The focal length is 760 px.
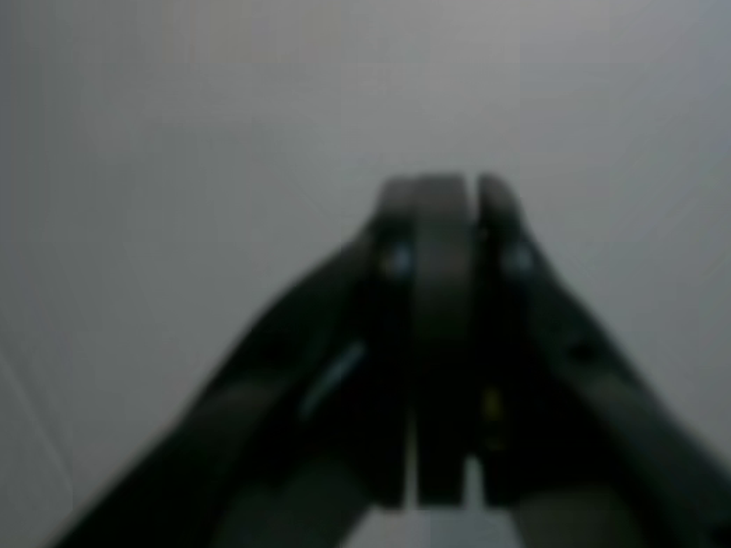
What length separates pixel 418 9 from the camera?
0.174m

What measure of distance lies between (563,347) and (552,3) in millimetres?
109

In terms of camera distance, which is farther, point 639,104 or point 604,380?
point 639,104

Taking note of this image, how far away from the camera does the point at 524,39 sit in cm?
16.7

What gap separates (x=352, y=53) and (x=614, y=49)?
0.192 feet

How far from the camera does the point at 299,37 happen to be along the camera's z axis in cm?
18.2

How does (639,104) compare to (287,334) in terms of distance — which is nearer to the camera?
(287,334)

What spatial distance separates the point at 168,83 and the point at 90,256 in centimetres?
4.6

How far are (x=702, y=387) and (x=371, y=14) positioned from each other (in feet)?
0.362

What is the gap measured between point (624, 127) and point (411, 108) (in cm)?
4.7

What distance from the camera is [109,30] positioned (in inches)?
7.67

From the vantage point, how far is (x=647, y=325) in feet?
0.506

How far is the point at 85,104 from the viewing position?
0.195 meters

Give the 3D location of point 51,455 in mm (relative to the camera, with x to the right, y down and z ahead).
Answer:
(-74, 44, 189)

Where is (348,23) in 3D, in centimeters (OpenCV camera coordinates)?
(-0.3, -5.8, 17.9)

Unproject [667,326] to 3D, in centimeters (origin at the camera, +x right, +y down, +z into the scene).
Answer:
(6.3, 1.1, 15.3)

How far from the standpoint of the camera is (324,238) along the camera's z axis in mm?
176

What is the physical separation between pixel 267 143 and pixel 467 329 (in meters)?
0.098

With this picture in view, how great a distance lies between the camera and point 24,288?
0.639 feet

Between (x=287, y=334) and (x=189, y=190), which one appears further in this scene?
(x=189, y=190)

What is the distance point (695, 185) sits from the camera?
154 millimetres
